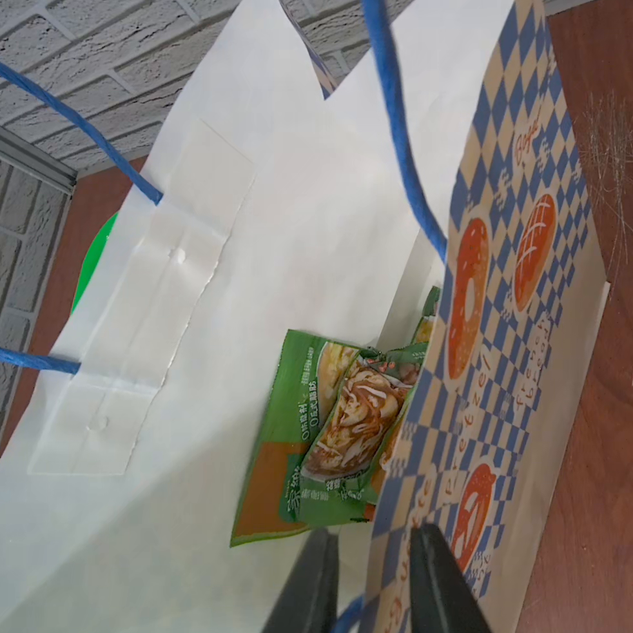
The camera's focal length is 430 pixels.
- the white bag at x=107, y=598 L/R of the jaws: left
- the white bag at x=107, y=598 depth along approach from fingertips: 6.0 cm
